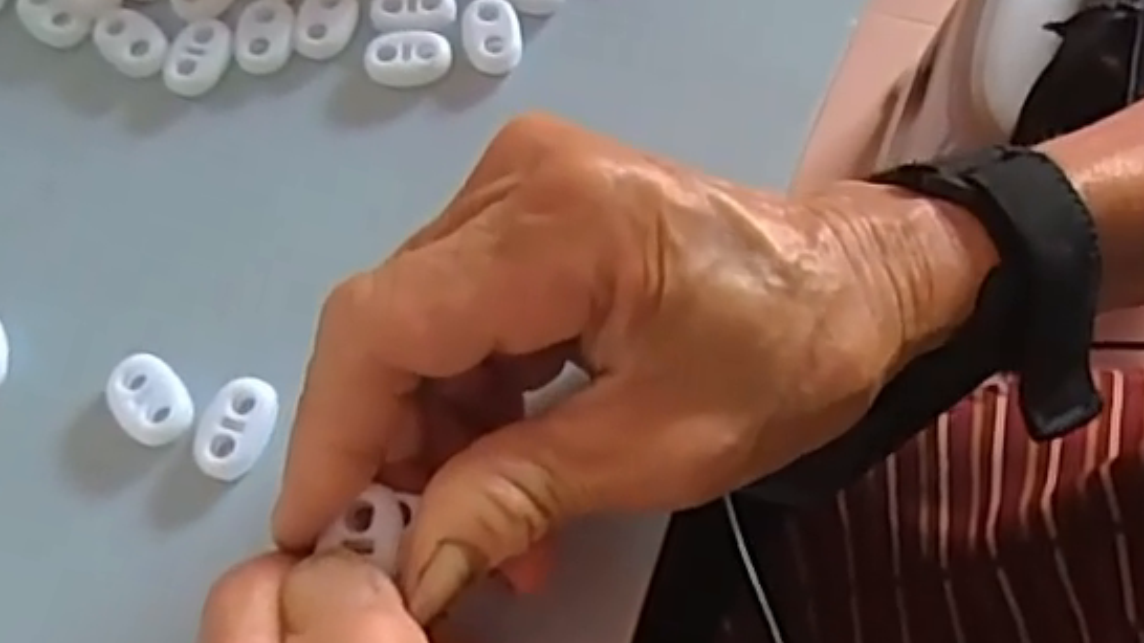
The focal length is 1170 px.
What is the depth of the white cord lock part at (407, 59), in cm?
30.3
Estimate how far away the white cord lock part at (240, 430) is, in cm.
25.8
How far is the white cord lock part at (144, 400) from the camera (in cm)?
26.2
